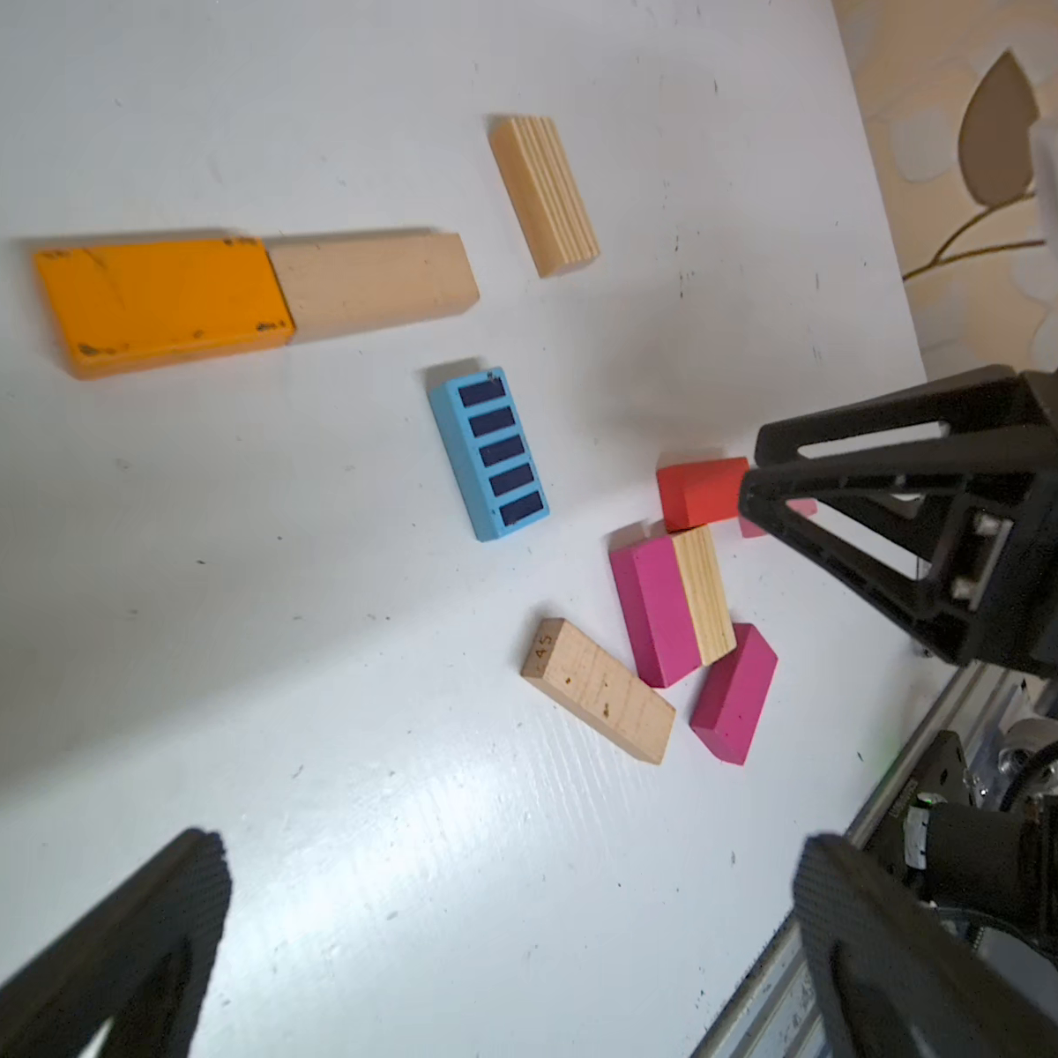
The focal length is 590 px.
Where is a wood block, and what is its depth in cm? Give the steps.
Pixel: (573, 670)
Endpoints: (581, 718), (622, 664)
Size in the image = √((622 - 581)² + (718 - 664)²) = 68 px
Physical size ≈ 2.7 cm
Depth = focal length × physical size / size in the image = 590 × 2.7 / 68 = 23.4 cm
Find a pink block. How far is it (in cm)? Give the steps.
Pixel: (738, 681)
Endpoints: (713, 753), (756, 629)
Size in the image = √((756 - 713)² + (753 - 629)²) = 131 px
Physical size ≈ 6.2 cm
Depth = focal length × physical size / size in the image = 590 × 6.2 / 131 = 27.9 cm
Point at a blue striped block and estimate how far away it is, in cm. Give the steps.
Pixel: (473, 409)
Endpoints: (452, 467), (526, 441)
Size in the image = √((526 - 452)² + (467 - 441)²) = 78 px
Physical size ≈ 3.0 cm
Depth = focal length × physical size / size in the image = 590 × 3.0 / 78 = 22.7 cm
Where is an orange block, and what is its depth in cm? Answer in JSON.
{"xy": [150, 302], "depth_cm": 15.9}
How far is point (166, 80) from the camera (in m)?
0.180
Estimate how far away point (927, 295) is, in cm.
56.8
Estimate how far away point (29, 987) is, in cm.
6.3
